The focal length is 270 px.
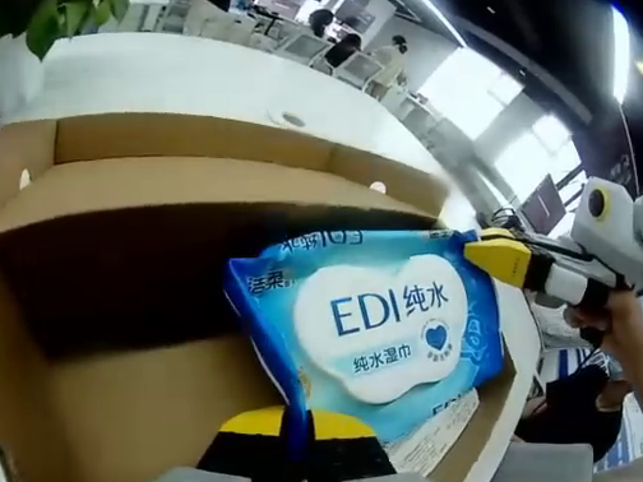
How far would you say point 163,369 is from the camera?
11.5 cm

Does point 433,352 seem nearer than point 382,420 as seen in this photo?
No

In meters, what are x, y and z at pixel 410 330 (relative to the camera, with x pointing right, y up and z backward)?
(0.046, -0.045, -0.127)

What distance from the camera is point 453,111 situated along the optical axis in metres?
3.938

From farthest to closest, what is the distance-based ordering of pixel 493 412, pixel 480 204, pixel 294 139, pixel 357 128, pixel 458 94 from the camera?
pixel 458 94
pixel 480 204
pixel 357 128
pixel 294 139
pixel 493 412

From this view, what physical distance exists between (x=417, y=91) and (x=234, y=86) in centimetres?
492.0

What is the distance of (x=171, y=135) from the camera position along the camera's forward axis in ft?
0.627

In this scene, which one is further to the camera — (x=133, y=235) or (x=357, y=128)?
(x=357, y=128)

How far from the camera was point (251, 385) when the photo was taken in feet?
0.449

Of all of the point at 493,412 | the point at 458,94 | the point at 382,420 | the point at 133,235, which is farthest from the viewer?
the point at 458,94

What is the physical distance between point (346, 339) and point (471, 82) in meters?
5.338

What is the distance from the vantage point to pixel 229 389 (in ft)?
0.421

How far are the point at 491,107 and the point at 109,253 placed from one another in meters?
5.109

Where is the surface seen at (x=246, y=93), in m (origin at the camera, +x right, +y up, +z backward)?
(-0.121, 0.261, -0.405)

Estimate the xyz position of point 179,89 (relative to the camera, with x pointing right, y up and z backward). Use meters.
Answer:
(-0.200, 0.235, -0.314)

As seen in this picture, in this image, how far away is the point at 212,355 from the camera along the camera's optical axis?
0.136m

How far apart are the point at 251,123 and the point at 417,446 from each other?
0.280 m

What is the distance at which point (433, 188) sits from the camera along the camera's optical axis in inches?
9.25

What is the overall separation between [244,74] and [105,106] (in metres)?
0.329

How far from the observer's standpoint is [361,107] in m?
0.766

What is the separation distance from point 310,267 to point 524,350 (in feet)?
2.009

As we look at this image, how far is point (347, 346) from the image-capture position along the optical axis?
11.3 centimetres
